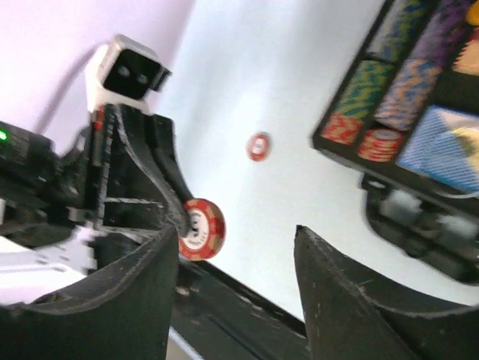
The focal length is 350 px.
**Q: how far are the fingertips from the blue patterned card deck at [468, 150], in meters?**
Roughly 0.257 meters

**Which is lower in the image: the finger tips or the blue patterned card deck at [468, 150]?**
The finger tips

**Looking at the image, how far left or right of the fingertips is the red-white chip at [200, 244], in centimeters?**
Left: 2.3 centimeters

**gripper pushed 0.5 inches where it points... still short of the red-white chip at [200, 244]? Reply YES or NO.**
YES

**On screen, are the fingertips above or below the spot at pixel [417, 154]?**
Below

